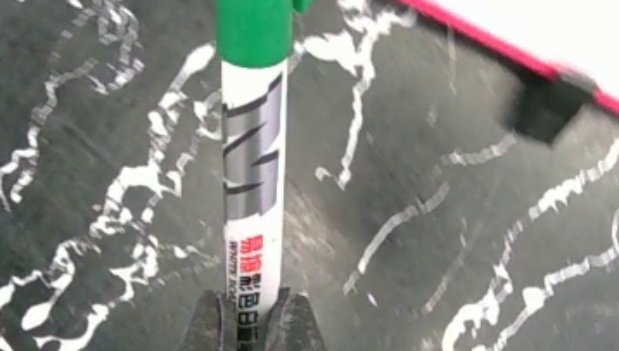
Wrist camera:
measured depth of the surface at (40,191):
0.282 m
the surface at (431,113) camera range:
0.261 m
the surface at (481,275) depth:
0.267 m
the surface at (144,189) z distance from camera:
0.277 m
Euclidean distance the surface at (40,191) to the surface at (139,168):
0.040 m
the surface at (569,76) vs the surface at (139,168) nearer:
the surface at (569,76)
